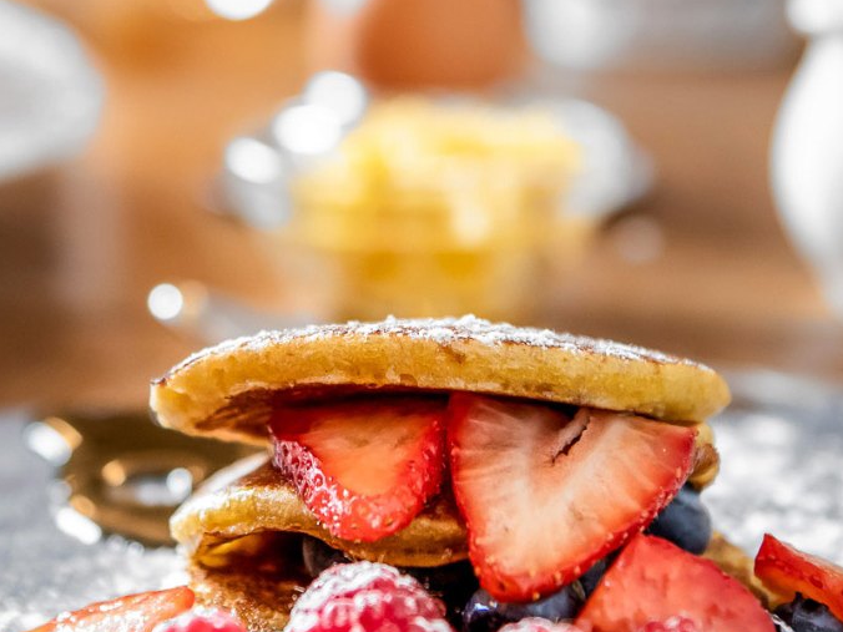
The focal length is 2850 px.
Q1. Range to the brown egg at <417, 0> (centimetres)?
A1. 69.3 cm.

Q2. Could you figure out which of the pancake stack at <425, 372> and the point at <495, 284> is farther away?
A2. The point at <495, 284>.

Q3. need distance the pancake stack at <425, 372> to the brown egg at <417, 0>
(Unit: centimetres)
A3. 36.4 cm.

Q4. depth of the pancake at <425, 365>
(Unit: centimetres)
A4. 33.7 cm.

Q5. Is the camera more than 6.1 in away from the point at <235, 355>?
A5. Yes.

